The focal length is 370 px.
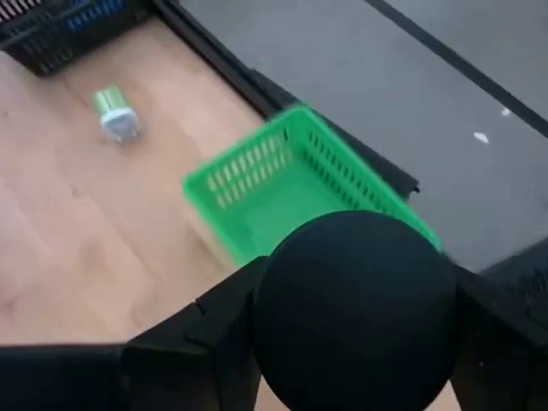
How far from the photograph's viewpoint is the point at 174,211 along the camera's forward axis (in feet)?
1.019

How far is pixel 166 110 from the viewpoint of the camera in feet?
1.152

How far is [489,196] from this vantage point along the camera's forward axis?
1.187 meters

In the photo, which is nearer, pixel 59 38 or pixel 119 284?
pixel 119 284

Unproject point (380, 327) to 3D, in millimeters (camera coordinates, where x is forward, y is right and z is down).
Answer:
(75, 22, 25)

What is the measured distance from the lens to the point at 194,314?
7.1 centimetres

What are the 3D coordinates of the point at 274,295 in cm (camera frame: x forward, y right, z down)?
(7.9, 0.0, 1.9)

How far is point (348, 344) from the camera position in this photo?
0.075m

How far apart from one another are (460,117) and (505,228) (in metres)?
0.453

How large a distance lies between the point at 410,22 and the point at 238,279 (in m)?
1.749

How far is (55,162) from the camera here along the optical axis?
13.10 inches

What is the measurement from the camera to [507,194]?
46.76 inches

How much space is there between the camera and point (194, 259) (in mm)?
294

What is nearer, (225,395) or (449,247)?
(225,395)

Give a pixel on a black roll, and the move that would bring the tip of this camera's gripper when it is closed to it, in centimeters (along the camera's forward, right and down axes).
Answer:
[355,308], offset (-3.1, -0.4, 0.3)

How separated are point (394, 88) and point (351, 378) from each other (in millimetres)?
1471

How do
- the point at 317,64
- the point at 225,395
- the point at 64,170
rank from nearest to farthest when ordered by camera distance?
the point at 225,395
the point at 64,170
the point at 317,64

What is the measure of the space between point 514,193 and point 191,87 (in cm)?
122.7
